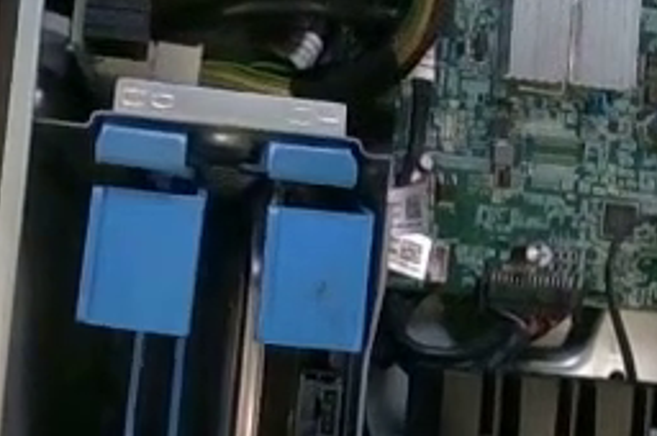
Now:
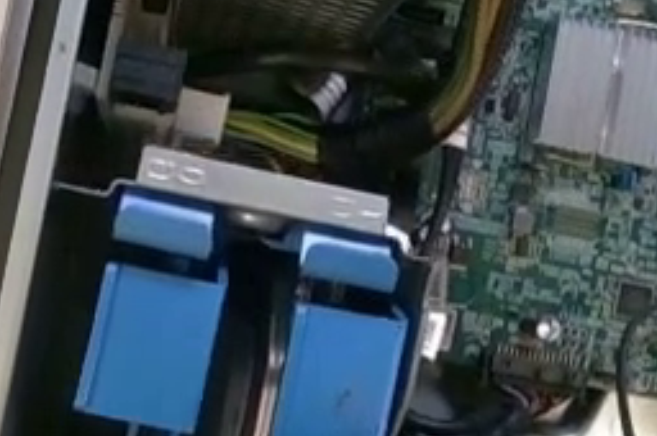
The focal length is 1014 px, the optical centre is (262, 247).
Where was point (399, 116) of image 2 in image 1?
[366, 55]
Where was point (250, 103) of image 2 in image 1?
[223, 54]
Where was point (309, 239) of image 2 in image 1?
[274, 147]
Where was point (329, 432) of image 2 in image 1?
[311, 321]
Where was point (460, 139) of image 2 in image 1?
[427, 72]
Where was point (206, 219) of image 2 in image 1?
[180, 139]
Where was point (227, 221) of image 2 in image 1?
[201, 143]
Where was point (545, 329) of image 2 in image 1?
[535, 254]
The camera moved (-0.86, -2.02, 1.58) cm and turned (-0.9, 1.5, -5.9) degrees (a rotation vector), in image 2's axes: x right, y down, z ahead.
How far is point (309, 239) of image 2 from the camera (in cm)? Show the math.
Match in image 1: (274, 147)
Lens distortion: small
Without the rotation = (274, 147) rotated by (0.9, -1.5, 5.9) degrees = (259, 131)
Shift in y = 131 - 239 = -108 px
Pixels from centre = 131 - 247 = -116 px
Depth = (focal length * move down - pixels from centre * move ahead) / shift = (1014 * (-2.02) - (-116) * 1.58) / (-108) = (-2048.28 - (-183.28)) / (-108) = -1865 / (-108) = 17.3 cm
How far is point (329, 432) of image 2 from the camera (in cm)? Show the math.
Match in image 1: (311, 321)
Lens distortion: small
Without the rotation = (311, 321) rotated by (0.9, -1.5, 5.9) degrees = (277, 308)
Shift in y = 308 - 432 = -124 px
Pixels from centre = 308 - 247 = 61 px
Depth = (focal length * move down - pixels from centre * move ahead) / shift = (1014 * (-2.02) - 61 * 1.58) / (-124) = (-2048.28 - 96.38) / (-124) = -2144.66 / (-124) = 17.3 cm
